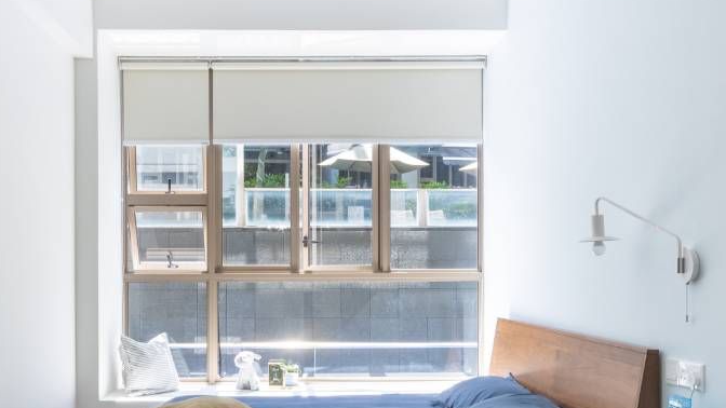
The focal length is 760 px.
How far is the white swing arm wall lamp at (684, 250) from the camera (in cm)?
238.7
